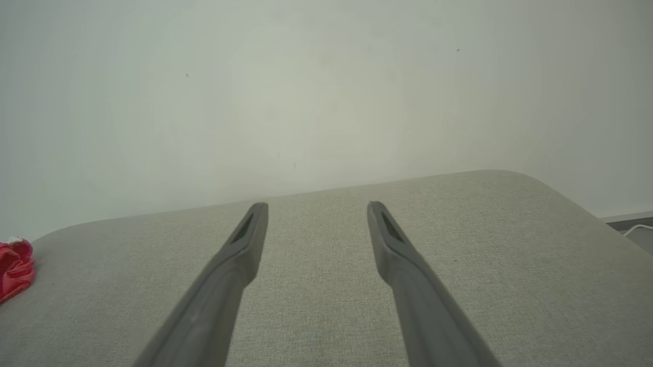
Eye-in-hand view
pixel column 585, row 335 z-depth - 19.0 cm
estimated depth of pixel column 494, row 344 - 19.6 cm
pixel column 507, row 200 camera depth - 36.0 cm
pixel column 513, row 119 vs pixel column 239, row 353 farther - pixel column 513, row 119
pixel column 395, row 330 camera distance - 21.7 cm
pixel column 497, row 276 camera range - 24.9 cm
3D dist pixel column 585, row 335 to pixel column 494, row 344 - 7.6 cm
